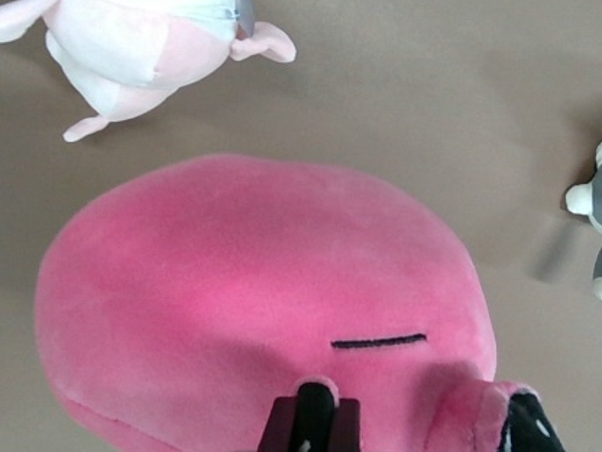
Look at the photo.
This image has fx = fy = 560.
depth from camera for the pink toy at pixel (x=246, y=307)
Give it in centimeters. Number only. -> 16.6
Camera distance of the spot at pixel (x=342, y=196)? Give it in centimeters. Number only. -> 19.4
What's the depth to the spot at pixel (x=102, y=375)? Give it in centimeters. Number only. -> 16.4
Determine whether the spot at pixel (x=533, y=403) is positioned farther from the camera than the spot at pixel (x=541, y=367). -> no
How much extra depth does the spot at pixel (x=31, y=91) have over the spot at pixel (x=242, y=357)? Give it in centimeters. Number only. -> 27.2
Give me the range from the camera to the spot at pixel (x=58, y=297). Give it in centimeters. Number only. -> 17.6
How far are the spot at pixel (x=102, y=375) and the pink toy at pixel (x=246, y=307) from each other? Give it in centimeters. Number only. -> 4.5
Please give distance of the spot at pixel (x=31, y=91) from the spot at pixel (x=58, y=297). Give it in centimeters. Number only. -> 31.0
